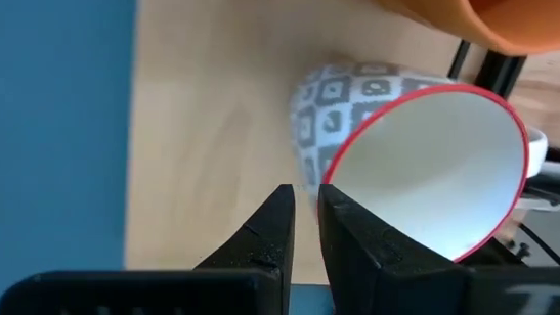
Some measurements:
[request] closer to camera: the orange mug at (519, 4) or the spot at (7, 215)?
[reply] the orange mug at (519, 4)
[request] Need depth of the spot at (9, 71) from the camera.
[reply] roughly 22.0 centimetres
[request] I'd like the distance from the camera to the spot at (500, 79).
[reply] roughly 27.1 centimetres
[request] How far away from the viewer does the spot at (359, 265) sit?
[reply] roughly 6.6 centimetres
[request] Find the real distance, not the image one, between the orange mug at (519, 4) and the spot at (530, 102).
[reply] roughly 19.3 centimetres
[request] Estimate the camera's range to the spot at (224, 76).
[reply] roughly 20.5 centimetres
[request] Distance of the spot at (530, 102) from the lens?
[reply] roughly 29.7 centimetres
